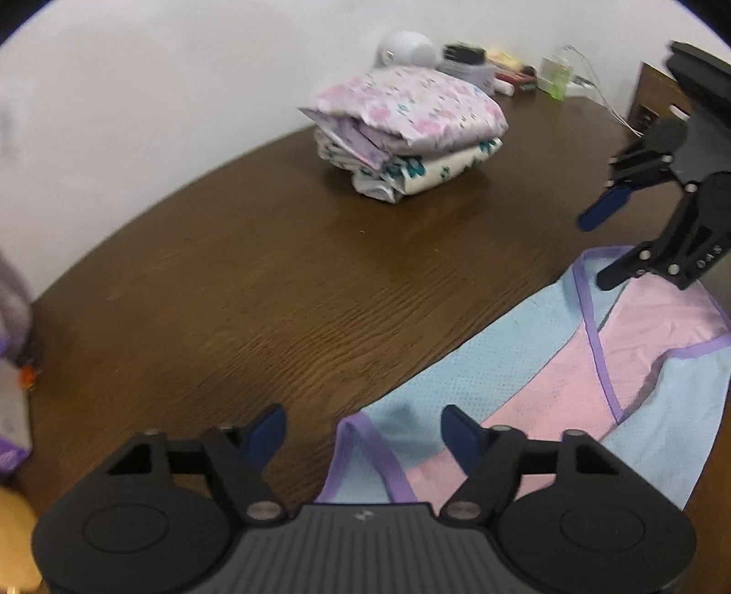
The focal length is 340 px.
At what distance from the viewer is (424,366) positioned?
0.22m

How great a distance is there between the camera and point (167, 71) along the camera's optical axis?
0.26 m

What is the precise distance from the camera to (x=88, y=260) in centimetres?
30.9

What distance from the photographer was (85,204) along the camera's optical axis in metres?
0.29

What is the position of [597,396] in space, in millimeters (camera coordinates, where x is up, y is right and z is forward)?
(-45, 160, 191)

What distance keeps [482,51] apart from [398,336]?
589 millimetres

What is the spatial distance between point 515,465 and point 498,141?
36.6cm

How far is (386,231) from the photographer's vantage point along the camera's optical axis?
287 mm

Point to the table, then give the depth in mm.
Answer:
(256,283), 262 mm

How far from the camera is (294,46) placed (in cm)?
32.8

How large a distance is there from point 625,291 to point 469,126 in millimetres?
205

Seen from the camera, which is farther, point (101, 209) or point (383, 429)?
point (101, 209)

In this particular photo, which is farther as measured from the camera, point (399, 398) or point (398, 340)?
point (398, 340)

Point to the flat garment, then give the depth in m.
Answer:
[539, 389], 0.197 m

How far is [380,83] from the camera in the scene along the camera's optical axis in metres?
0.26

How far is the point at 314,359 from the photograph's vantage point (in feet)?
0.73

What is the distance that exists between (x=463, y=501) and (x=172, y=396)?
21.6cm

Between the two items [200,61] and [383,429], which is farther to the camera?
[200,61]

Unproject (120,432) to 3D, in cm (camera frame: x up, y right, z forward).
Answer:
(-7.5, -18.1, 19.6)
